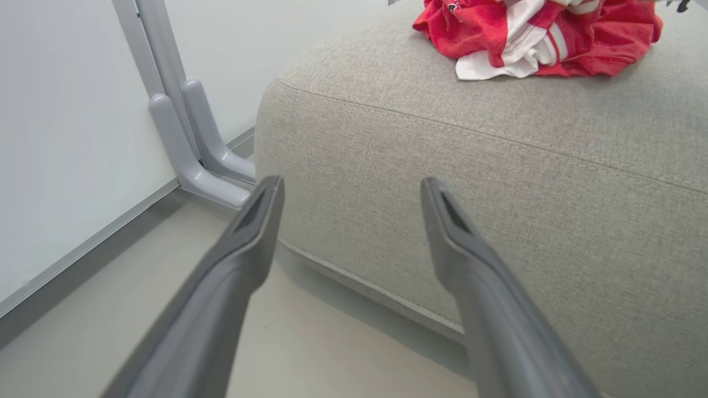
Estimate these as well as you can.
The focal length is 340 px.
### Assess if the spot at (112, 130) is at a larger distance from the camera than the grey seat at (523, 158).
Yep

